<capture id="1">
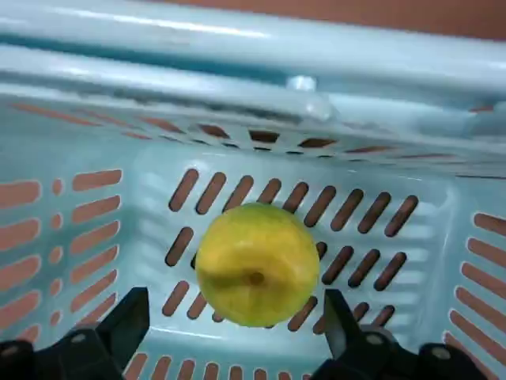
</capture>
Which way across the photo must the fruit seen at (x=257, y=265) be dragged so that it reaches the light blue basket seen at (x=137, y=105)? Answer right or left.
Left.
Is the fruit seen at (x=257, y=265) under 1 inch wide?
No.
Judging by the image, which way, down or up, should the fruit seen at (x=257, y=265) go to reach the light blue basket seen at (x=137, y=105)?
Up.
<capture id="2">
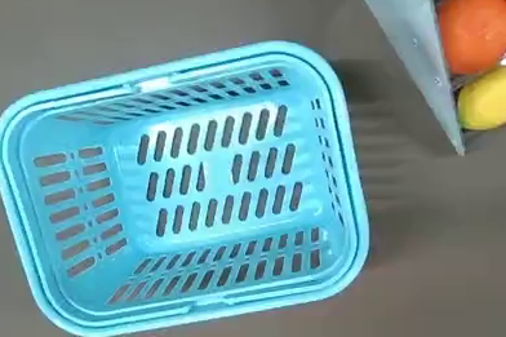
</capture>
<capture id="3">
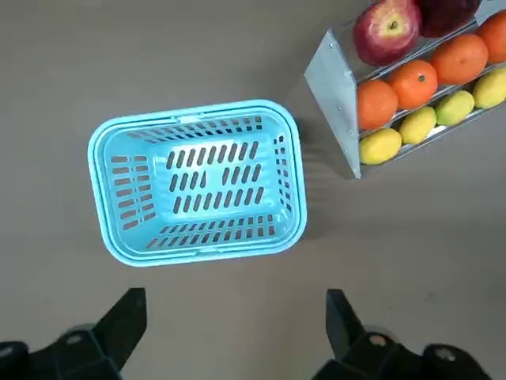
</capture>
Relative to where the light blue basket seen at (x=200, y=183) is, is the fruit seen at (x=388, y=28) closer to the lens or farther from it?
Closer.
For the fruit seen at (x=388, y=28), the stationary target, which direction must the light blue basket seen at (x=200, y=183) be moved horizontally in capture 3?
Right.
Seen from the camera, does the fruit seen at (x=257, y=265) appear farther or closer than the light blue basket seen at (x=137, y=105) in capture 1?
Farther.
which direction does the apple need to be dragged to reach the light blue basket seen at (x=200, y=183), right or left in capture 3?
Left.
